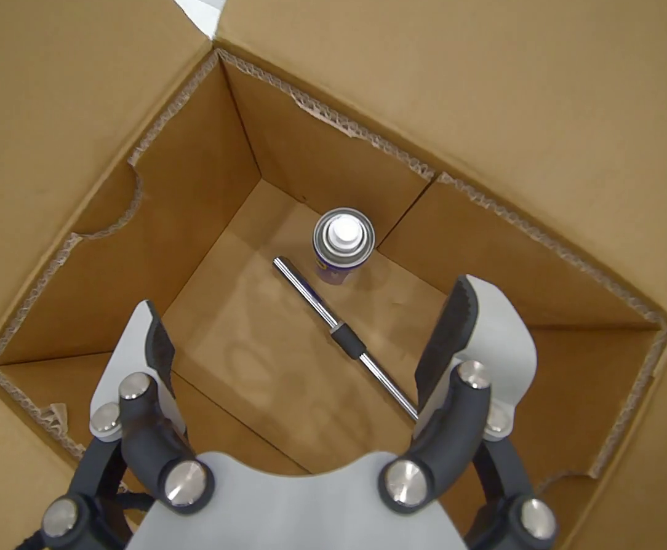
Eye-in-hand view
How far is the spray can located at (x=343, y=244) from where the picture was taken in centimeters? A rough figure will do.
20 centimeters
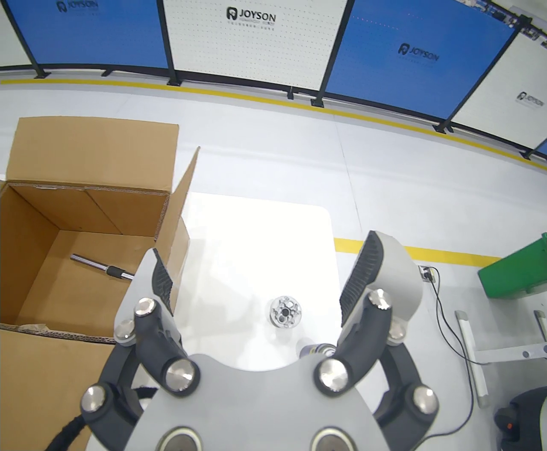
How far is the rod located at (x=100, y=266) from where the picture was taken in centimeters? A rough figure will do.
41 centimeters
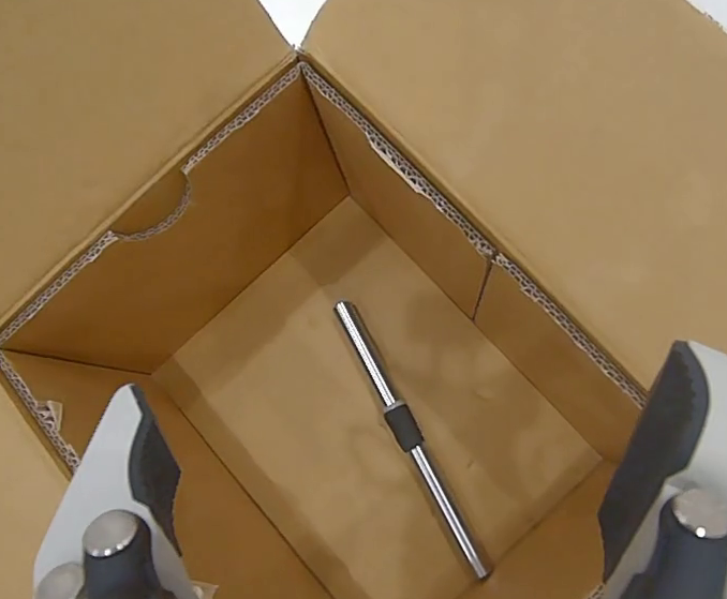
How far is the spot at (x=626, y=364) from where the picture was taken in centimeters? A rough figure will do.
21 centimeters
